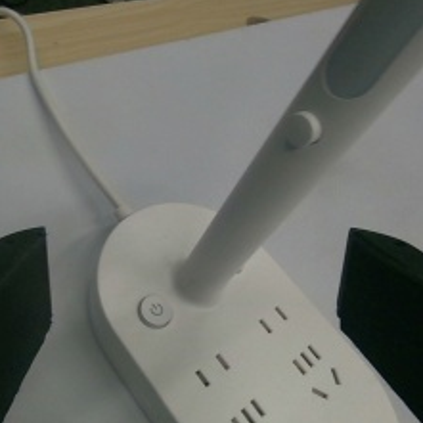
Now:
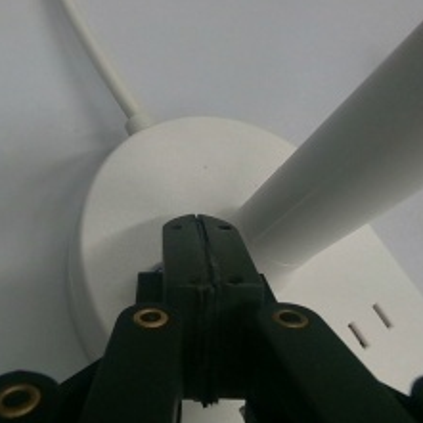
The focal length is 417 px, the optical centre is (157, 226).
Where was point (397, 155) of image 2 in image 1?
[241, 235]
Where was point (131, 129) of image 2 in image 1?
[118, 216]
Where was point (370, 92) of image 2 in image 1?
[226, 209]
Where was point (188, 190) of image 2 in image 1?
[156, 252]
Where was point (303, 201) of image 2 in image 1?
[211, 257]
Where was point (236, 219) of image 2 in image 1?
[185, 264]
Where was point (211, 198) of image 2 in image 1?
[170, 255]
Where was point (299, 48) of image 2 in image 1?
[230, 130]
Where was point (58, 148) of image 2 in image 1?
[72, 231]
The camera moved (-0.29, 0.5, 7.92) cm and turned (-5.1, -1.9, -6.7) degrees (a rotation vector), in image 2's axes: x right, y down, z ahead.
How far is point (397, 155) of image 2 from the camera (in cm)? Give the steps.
In image 1: (241, 235)
Lens distortion: small
With the camera's turn undone = (241, 235) rotated by (5.1, 1.9, 6.7) degrees = (256, 208)
Parallax in x = 256 − 397 = -141 px
Pixels from centre = 256 − 157 = 99 px
Depth = (focal length × move right − pixels from centre × move ahead) / parallax = (417 × (-0.29) − 99 × 7.92) / (-141) = (-120.93 − 784.08) / (-141) = -905.01 / (-141) = 6.4 cm
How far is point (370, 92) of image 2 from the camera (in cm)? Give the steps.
In image 1: (226, 209)
Lens distortion: small
With the camera's turn undone = (226, 209) rotated by (5.1, 1.9, 6.7) degrees = (245, 181)
Parallax in x = 245 − 370 = -125 px
Pixels from centre = 245 − 157 = 88 px
Depth = (focal length × move right − pixels from centre × move ahead) / parallax = (417 × (-0.29) − 88 × 7.92) / (-125) = (-120.93 − 696.96) / (-125) = -817.89 / (-125) = 6.5 cm
